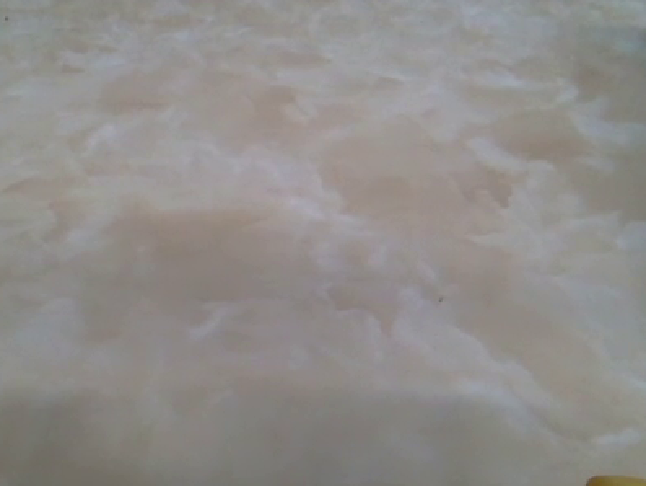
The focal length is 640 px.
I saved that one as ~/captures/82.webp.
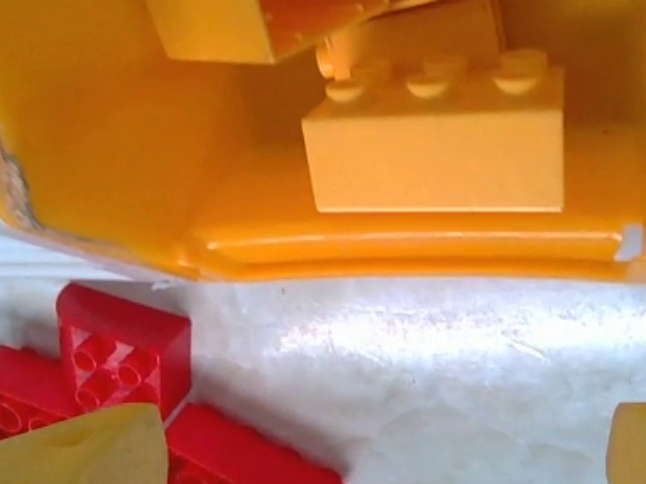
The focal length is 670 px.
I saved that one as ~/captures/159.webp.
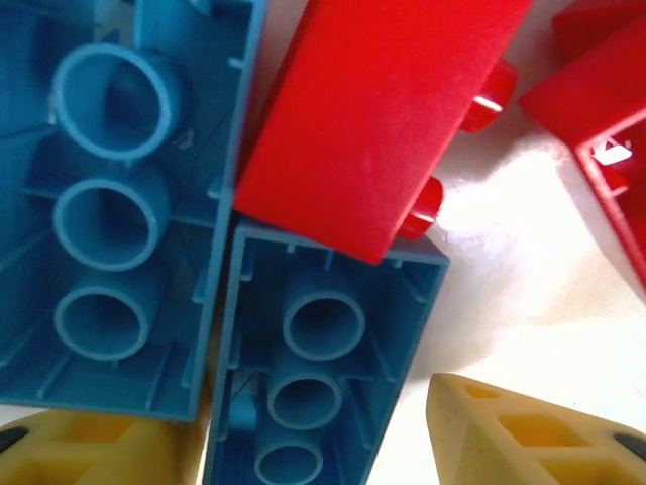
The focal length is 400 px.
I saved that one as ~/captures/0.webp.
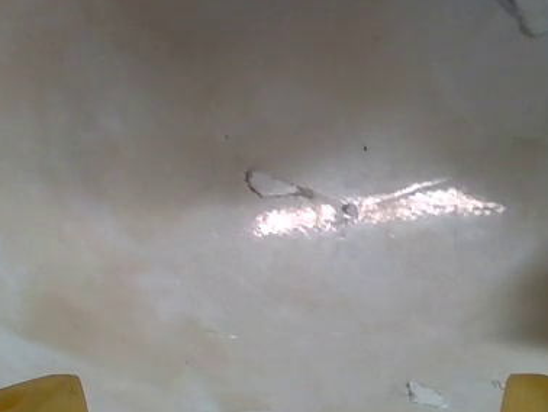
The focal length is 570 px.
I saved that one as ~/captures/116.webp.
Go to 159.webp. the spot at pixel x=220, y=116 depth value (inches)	6.6
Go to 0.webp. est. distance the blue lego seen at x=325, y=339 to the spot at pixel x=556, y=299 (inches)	2.5
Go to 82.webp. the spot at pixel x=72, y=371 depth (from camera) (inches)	7.0
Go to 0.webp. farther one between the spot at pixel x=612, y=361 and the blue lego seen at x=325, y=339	spot at pixel x=612, y=361
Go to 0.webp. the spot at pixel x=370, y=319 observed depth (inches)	3.2
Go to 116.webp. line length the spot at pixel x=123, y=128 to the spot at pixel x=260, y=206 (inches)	1.2
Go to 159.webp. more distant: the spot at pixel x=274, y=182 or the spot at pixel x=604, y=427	spot at pixel x=604, y=427
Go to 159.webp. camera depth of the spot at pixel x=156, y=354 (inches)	8.5
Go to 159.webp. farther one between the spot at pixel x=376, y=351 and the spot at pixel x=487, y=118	spot at pixel x=376, y=351
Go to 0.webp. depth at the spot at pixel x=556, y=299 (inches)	3.8
